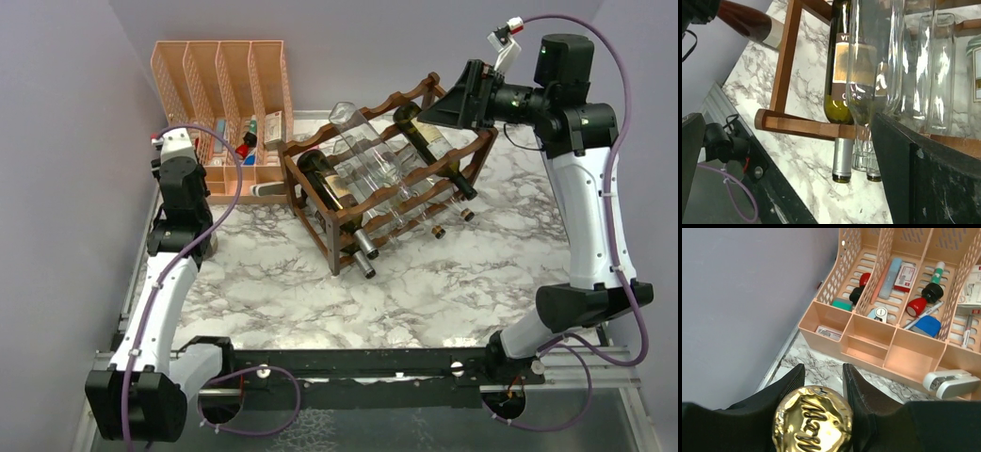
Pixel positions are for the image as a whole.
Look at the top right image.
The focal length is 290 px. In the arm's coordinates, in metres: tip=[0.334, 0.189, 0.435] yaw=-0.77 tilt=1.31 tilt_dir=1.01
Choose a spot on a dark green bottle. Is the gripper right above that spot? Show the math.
Dark green bottle: pixel (838, 110)
Spot straight below the gripper: (959, 165)
Error right in the image ≈ -0.111 m
Error up in the image ≈ 0.075 m
Image right, in the arm's axes = (cos(yaw), sin(yaw)) = (cos(-0.77), sin(-0.77)) = (0.718, -0.696)
Image up, in the arm's axes = (-sin(yaw), cos(yaw)) = (0.696, 0.718)
Move = error right · image right + error up · image up = -0.111 · (0.718, -0.696) + 0.075 · (0.696, 0.718) = (-0.027, 0.131) m
Target = tip + move = (0.334, 0.189) + (-0.027, 0.131) = (0.307, 0.320) m
Length of the move = √((-0.027)² + 0.131²) = 0.134 m
Lined up (within 0.02 m)? 0.134 ≥ 0.02, so no
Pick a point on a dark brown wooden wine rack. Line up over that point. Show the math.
Dark brown wooden wine rack: pixel (786, 54)
Spot straight below the gripper: (959, 165)
Error right in the image ≈ -0.155 m
Error up in the image ≈ 0.153 m
Image right, in the arm's axes = (cos(yaw), sin(yaw)) = (cos(-0.77), sin(-0.77)) = (0.718, -0.696)
Image up, in the arm's axes = (-sin(yaw), cos(yaw)) = (0.696, 0.718)
Move = error right · image right + error up · image up = -0.155 · (0.718, -0.696) + 0.153 · (0.696, 0.718) = (-0.005, 0.218) m
Target = tip + move = (0.334, 0.189) + (-0.005, 0.218) = (0.329, 0.407) m
Length of the move = √((-0.005)² + 0.218²) = 0.218 m
Lined up before moving (within 0.02 m)? 0.218 ≥ 0.02, so no
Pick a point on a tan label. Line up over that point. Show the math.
Tan label: pixel (838, 67)
Spot straight below the gripper: (959, 165)
Error right in the image ≈ -0.099 m
Error up in the image ≈ 0.134 m
Image right, in the arm's axes = (cos(yaw), sin(yaw)) = (cos(-0.77), sin(-0.77)) = (0.718, -0.696)
Image up, in the arm's axes = (-sin(yaw), cos(yaw)) = (0.696, 0.718)
Move = error right · image right + error up · image up = -0.099 · (0.718, -0.696) + 0.134 · (0.696, 0.718) = (0.022, 0.165) m
Target = tip + move = (0.334, 0.189) + (0.022, 0.165) = (0.356, 0.354) m
Length of the move = √(0.022² + 0.165²) = 0.166 m
Lined up before moving (within 0.02 m)? 0.166 ≥ 0.02, so no
